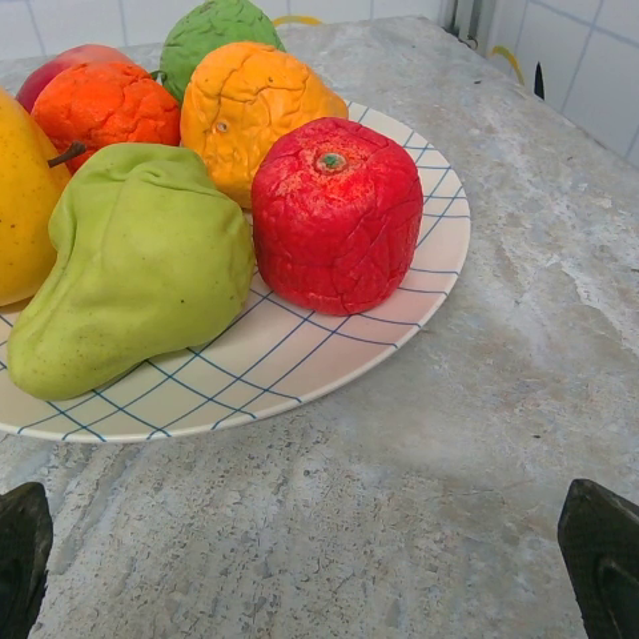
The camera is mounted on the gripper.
- Putting the green pear and the red apple at column 337, row 213 in a lunchbox without changing their sideways order in the image, on which side does the red apple at column 337, row 213 end up: right or left?
= right
- Seen from the camera, does reaching the red apple at column 337, row 213 from its right put the hand between the green pear and the red apple at column 337, row 213?
= no
- If you set aside whichever of the green apple at column 212, row 29 and the green pear is farther from the camera, is the green pear what remains?
= yes
